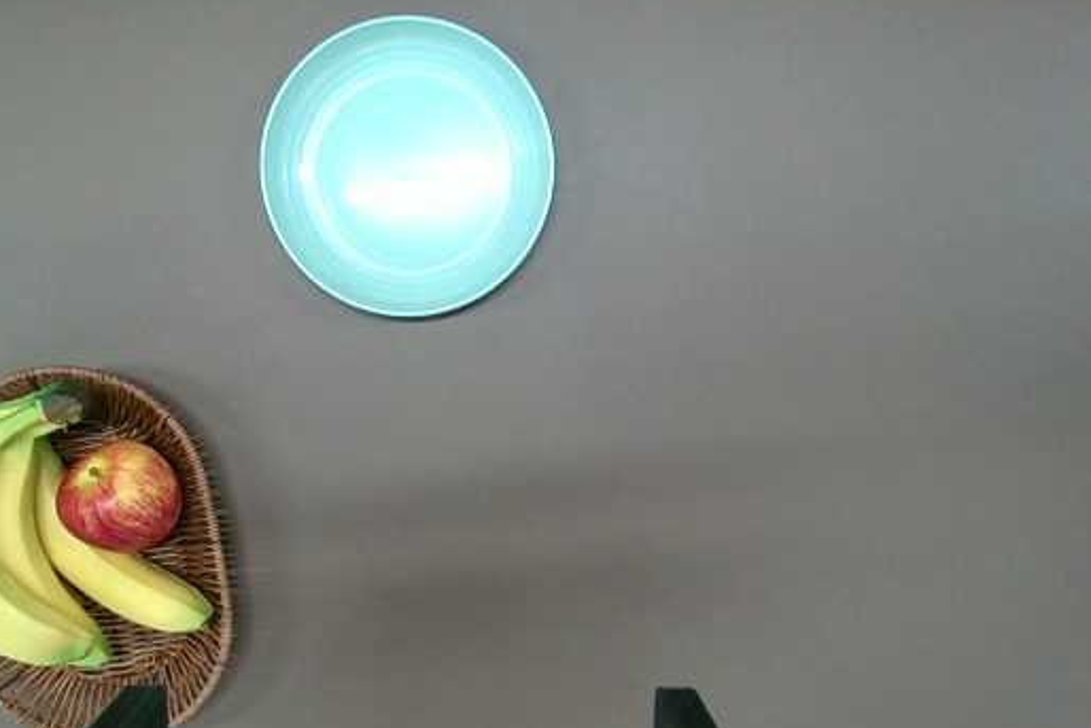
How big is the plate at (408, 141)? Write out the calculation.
True size ≈ 20.0 cm
Edges: (407, 15), (407, 317)
Size in pixels = 317 − 15 = 302 px
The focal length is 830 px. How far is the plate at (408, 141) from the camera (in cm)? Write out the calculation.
Distance from the camera = focal length × true size ÷ size in pixels = 830 × 20.0 ÷ 302 = 55.0 cm
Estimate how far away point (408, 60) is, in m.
0.557
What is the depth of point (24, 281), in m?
0.591
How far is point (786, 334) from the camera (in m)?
0.577
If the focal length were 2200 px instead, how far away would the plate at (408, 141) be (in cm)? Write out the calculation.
Distance from the camera = focal length × true size ÷ size in pixels = 2200 × 20.0 ÷ 302 = 145.7 cm
